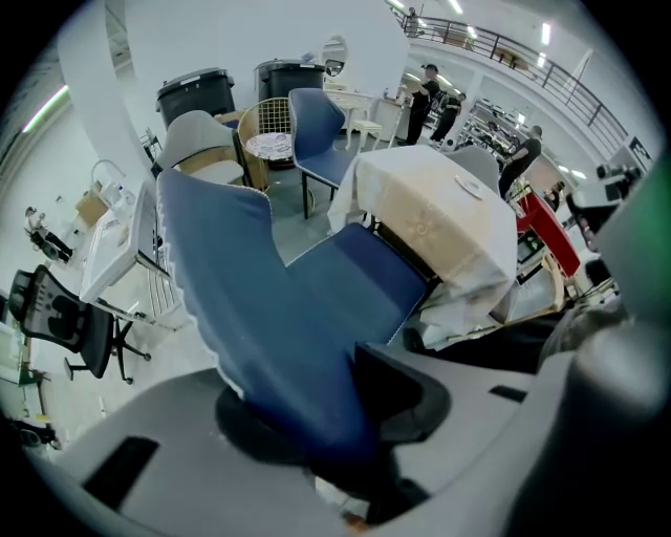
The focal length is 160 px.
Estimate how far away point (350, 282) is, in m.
0.489
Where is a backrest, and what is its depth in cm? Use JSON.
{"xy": [310, 131], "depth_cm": 70.4}
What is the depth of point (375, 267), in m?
0.527
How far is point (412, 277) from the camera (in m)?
0.527
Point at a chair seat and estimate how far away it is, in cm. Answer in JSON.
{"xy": [367, 287], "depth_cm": 48.7}
